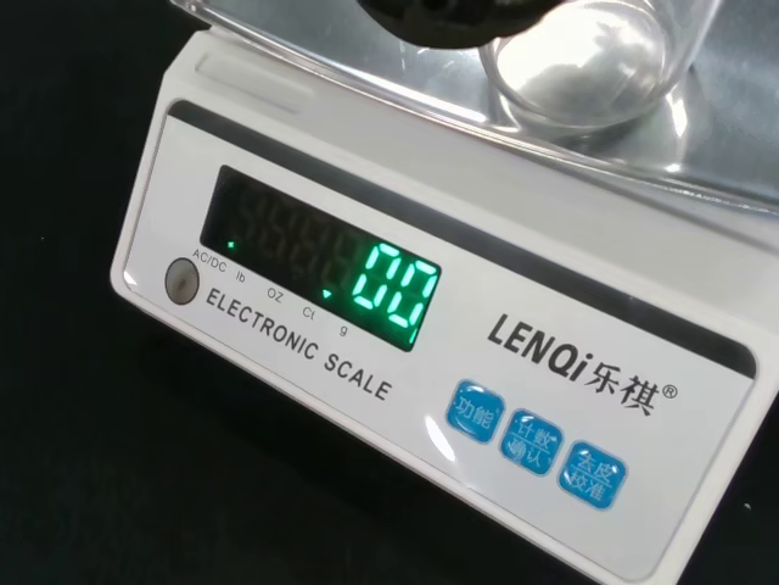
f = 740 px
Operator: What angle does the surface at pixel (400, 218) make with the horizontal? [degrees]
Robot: about 26°
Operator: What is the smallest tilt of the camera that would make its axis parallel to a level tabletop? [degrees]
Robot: about 66°
